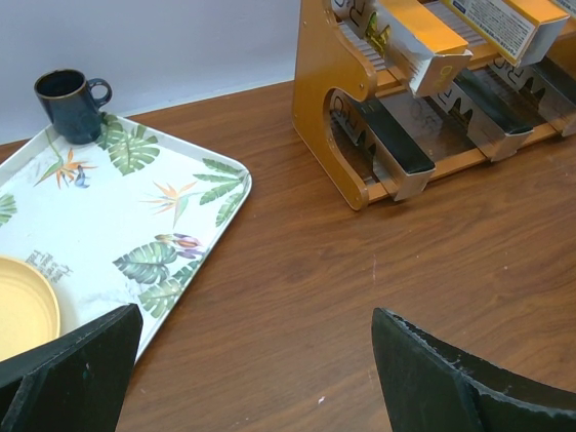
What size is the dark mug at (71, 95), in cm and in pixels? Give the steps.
Actual size: about 8.4 cm
Edge pixels: (60, 134), (78, 72)
Size in the image = sqrt((78 - 60)^2 + (134 - 72)^2) = 65 px
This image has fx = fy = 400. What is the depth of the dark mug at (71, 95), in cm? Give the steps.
Depth = focal length * actual size / size in the image = 400 * 8.4 / 65 = 51.7 cm
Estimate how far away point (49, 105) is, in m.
0.496
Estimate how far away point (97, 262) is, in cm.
45.1
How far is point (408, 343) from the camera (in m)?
0.108
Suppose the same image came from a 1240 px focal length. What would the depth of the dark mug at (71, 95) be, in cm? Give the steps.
Depth = focal length * actual size / size in the image = 1240 * 8.4 / 65 = 160.2 cm
